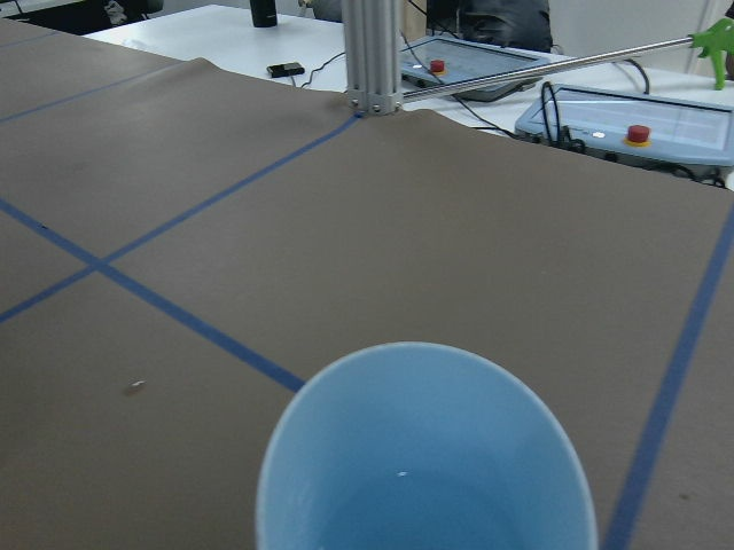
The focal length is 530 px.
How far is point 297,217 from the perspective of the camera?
470mm

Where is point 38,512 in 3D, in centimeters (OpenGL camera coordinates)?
(-16.3, -11.9, -26.0)

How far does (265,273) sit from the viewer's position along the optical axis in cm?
40.7

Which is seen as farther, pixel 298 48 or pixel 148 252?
pixel 298 48

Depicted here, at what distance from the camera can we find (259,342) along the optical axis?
1.144 feet

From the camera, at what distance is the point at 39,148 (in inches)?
24.18

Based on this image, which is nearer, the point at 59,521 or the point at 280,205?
the point at 59,521

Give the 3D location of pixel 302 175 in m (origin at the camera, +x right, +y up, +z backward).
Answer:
(-0.065, 0.098, -0.533)

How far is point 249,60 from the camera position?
122.3 centimetres

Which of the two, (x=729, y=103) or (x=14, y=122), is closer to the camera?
(x=14, y=122)

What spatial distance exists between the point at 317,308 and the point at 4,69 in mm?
846

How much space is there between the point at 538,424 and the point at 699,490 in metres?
0.149

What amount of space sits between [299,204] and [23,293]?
0.231 meters

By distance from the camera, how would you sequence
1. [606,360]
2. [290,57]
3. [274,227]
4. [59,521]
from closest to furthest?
[59,521], [606,360], [274,227], [290,57]

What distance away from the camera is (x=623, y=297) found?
36.9 cm

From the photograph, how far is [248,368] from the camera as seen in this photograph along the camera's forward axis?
1.086 feet

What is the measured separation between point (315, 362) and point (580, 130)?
60.9cm

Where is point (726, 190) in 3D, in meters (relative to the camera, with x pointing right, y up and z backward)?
(0.324, 0.074, -0.475)

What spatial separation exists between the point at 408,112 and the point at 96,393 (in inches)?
18.89

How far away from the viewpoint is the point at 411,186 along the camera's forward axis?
1.662 feet

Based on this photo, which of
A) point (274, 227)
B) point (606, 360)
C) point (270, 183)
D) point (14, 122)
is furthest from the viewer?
point (14, 122)

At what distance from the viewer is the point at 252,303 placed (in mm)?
380

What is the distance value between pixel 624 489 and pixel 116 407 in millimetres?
279
